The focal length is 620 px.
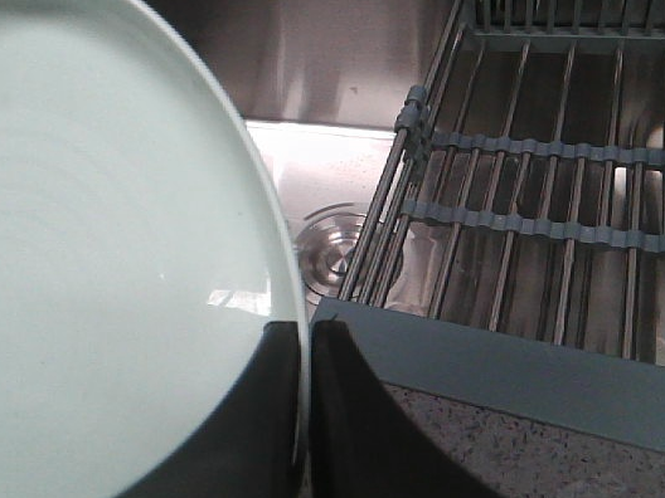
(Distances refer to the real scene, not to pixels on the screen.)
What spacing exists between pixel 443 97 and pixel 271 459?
0.424 metres

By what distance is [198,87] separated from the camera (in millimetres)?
155

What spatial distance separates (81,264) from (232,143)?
0.166ft

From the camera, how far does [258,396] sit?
0.087m

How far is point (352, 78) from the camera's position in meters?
0.635

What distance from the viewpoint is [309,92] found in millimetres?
669

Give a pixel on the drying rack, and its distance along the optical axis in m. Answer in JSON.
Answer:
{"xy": [559, 170], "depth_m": 0.443}

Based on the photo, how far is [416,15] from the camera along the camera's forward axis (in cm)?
54.8

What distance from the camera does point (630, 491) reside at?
0.243 metres

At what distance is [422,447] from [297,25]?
57.8 cm

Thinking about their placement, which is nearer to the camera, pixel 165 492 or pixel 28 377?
pixel 165 492

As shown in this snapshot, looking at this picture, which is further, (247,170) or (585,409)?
(585,409)

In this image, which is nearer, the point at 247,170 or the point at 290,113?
the point at 247,170

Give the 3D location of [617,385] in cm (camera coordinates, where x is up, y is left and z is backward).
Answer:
(-5.5, -11.5, -26.1)

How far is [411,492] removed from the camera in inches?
2.64

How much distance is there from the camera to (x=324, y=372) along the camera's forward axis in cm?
9.6

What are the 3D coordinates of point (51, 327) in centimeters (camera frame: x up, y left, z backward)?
(-2.0, 7.3, -16.0)

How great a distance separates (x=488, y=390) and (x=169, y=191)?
0.574 feet
